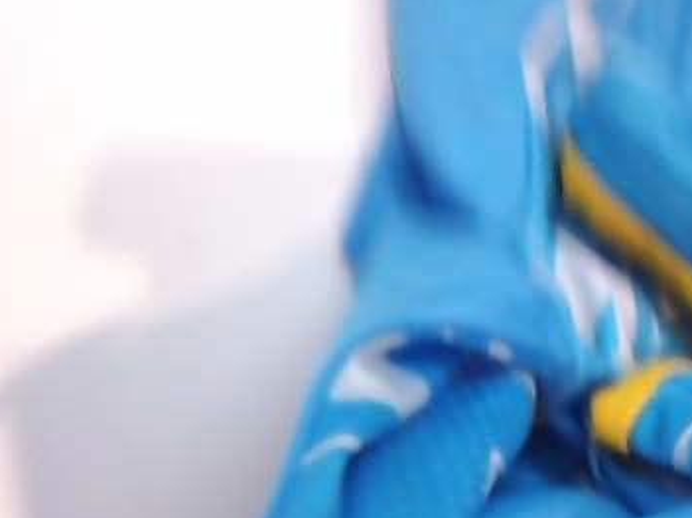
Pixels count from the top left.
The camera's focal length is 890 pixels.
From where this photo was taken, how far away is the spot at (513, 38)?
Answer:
25.1 cm
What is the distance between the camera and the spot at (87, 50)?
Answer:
23.5 cm
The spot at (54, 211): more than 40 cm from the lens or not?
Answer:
No
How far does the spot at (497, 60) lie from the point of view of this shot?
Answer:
24.7 cm
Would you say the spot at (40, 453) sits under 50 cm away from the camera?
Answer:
Yes
